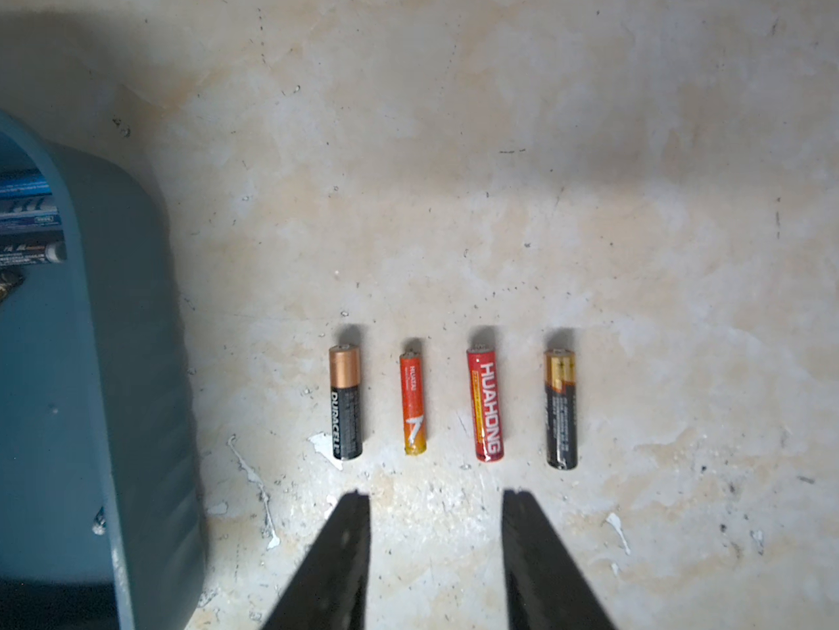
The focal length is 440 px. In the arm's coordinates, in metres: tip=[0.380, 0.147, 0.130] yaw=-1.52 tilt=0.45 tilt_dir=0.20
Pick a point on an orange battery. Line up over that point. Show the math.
Orange battery: at (409, 363)
Spot straight below the gripper: (441, 377)
Error right in the image ≈ -0.015 m
Error up in the image ≈ 0.008 m
Image right, in the arm's axes = (cos(yaw), sin(yaw)) = (cos(-1.52), sin(-1.52)) = (0.051, -0.999)
Image up, in the arm's axes = (-sin(yaw), cos(yaw)) = (0.999, 0.051)
Move = error right × image right + error up × image up = -0.015 × (0.051, -0.999) + 0.008 × (0.999, 0.051) = (0.007, 0.015) m
Target = tip + move = (0.380, 0.147) + (0.007, 0.015) = (0.387, 0.162) m
Distance to move = √(0.007² + 0.015²) = 0.017 m
Lined up to begin with (within 0.02 m)? 0.017 < 0.02, so yes
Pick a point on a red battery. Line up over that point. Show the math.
Red battery: at (488, 440)
Spot straight below the gripper: (441, 377)
Error right in the image ≈ 0.021 m
Error up in the image ≈ -0.023 m
Image right, in the arm's axes = (cos(yaw), sin(yaw)) = (cos(-1.52), sin(-1.52)) = (0.051, -0.999)
Image up, in the arm's axes = (-sin(yaw), cos(yaw)) = (0.999, 0.051)
Move = error right × image right + error up × image up = 0.021 × (0.051, -0.999) + (-0.023) × (0.999, 0.051) = (-0.022, -0.022) m
Target = tip + move = (0.380, 0.147) + (-0.022, -0.022) = (0.358, 0.125) m
Distance to move = √((-0.022)² + (-0.022)²) = 0.031 m
Lined up to begin with (within 0.02 m)? 0.031 ≥ 0.02, so no
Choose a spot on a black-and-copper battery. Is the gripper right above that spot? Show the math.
Black-and-copper battery: at (558, 361)
Spot straight below the gripper: (441, 377)
Error right in the image ≈ 0.052 m
Error up in the image ≈ 0.011 m
Image right, in the arm's axes = (cos(yaw), sin(yaw)) = (cos(-1.52), sin(-1.52)) = (0.051, -0.999)
Image up, in the arm's axes = (-sin(yaw), cos(yaw)) = (0.999, 0.051)
Move = error right × image right + error up × image up = 0.052 × (0.051, -0.999) + 0.011 × (0.999, 0.051) = (0.014, -0.051) m
Target = tip + move = (0.380, 0.147) + (0.014, -0.051) = (0.394, 0.096) m
Distance to move = √(0.014² + (-0.051)²) = 0.053 m
Lined up (within 0.02 m)? 0.053 ≥ 0.02, so no
